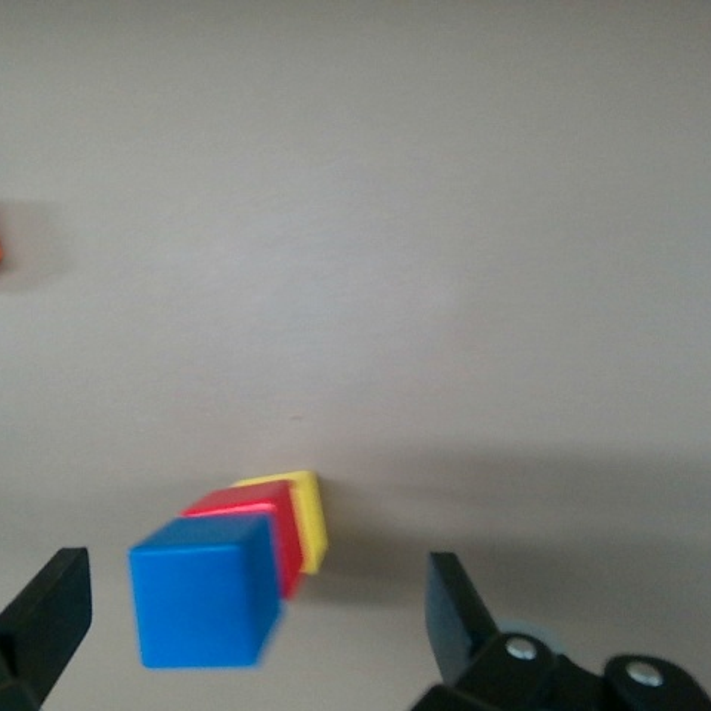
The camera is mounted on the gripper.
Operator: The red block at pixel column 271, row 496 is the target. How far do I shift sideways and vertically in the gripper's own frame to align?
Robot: left 0.1 inches, then down 0.9 inches
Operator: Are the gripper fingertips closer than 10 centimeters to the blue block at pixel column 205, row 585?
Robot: yep
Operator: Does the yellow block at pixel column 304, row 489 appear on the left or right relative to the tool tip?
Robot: right
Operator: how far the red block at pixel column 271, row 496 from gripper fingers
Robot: 4.6 inches
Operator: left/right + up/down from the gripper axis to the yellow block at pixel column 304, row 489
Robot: right 0.5 inches, then down 1.7 inches
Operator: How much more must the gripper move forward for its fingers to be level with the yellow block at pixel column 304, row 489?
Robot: 7.2 inches
